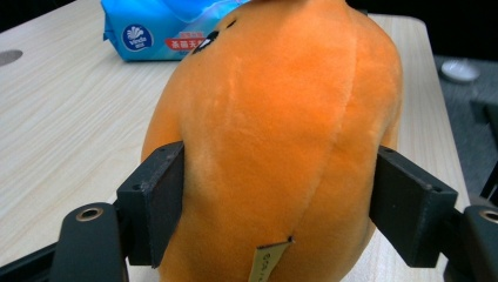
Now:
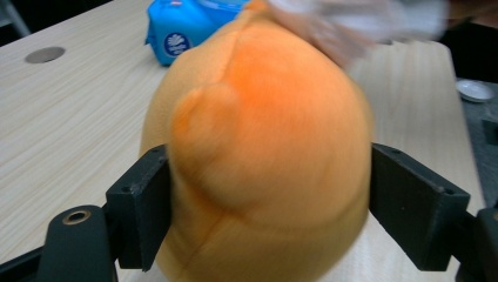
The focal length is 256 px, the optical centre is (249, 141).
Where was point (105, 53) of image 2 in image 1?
[66, 53]
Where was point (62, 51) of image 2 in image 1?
[20, 53]
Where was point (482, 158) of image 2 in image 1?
[471, 137]
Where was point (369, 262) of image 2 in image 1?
hidden
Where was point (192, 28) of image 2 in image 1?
[151, 19]
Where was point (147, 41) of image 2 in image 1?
[105, 36]
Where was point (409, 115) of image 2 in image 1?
hidden
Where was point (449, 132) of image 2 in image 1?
[424, 108]
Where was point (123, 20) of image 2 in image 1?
[88, 18]
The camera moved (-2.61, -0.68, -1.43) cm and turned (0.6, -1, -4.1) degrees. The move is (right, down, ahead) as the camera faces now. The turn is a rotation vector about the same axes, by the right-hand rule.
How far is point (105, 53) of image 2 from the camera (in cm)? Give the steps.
In image 1: (66, 53)
Lens distortion: small
With the camera's turn undone = (66, 53) rotated by (-0.6, 1, 4.1) degrees = (80, 45)
Shift in x = 80 - 105 = -25 px
Pixels from centre = 80 - 249 = -169 px
Depth = (focal length · move right - pixels from centre · move ahead) / shift = (256 · (-2.61) - (-169) · (-1.43)) / (-25) = (-668.16 - 241.67) / (-25) = -909.83 / (-25) = 36.4 cm
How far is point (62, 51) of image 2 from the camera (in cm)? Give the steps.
In image 1: (20, 53)
Lens distortion: small
With the camera's turn undone = (20, 53) rotated by (-0.6, 1, 4.1) degrees = (35, 42)
Shift in x = 35 - 62 = -27 px
Pixels from centre = 35 - 249 = -214 px
Depth = (focal length · move right - pixels from centre · move ahead) / shift = (256 · (-2.61) - (-214) · (-1.43)) / (-27) = (-668.16 - 306.02) / (-27) = -974.18 / (-27) = 36.1 cm
